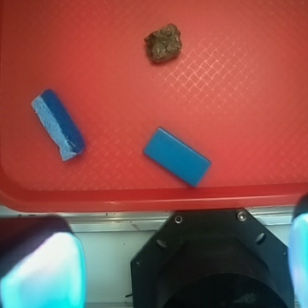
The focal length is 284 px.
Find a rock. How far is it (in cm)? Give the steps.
Location: (163, 43)
Edge pixels: (146, 53), (179, 37)
Size in the image = √((179 - 146)² + (53 - 37)²) = 37 px
Real size ≈ 3.5 cm
Distance = focal length × real size / size in the image = 284 × 3.5 / 37 = 26.9 cm
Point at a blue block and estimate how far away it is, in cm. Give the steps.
Location: (176, 158)
Edge pixels: (150, 139), (203, 175)
Size in the image = √((203 - 150)² + (175 - 139)²) = 64 px
Real size ≈ 5.8 cm
Distance = focal length × real size / size in the image = 284 × 5.8 / 64 = 25.7 cm
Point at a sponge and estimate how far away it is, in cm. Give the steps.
Location: (58, 124)
Edge pixels: (41, 94), (77, 155)
Size in the image = √((77 - 41)² + (155 - 94)²) = 71 px
Real size ≈ 6.3 cm
Distance = focal length × real size / size in the image = 284 × 6.3 / 71 = 25.2 cm
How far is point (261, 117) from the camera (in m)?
0.268
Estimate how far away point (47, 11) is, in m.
0.271
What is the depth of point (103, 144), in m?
0.264
